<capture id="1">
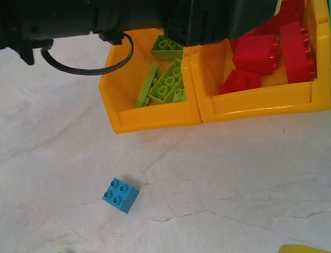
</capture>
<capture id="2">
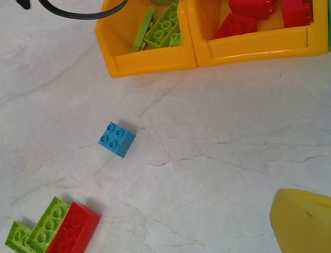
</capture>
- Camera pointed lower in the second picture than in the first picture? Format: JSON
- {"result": "yes"}
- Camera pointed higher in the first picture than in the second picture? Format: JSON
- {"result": "yes"}
